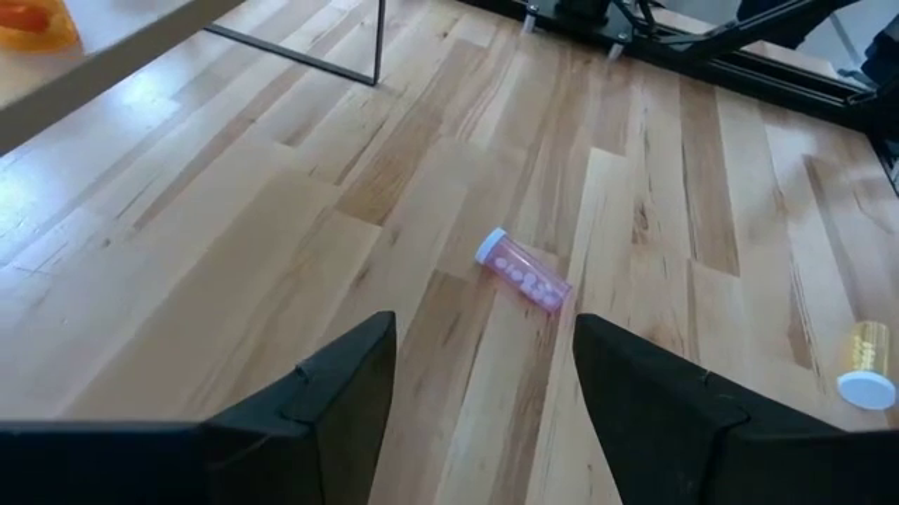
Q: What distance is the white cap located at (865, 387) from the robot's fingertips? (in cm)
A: 31.2 centimeters, roughly.
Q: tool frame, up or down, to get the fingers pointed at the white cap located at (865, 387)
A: To aim directly at the white cap located at (865, 387), the end effector must shift, in its own frame, down.
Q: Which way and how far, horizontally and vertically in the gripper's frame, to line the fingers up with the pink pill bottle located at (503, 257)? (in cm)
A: To line the gripper up with the pink pill bottle located at (503, 257) in its own frame, it should move 2.3 centimeters to the right and 4.8 centimeters down.
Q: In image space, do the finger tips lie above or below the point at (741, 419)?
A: The finger tips appear above the point at (741, 419) in the shot.
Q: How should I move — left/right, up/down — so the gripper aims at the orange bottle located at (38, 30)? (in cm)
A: Roughly 14.3 centimeters to the left and 7.4 centimeters up.
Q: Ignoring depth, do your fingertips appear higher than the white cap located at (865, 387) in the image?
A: Yes.
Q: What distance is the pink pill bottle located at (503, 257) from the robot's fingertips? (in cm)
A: That's about 19.2 centimeters.
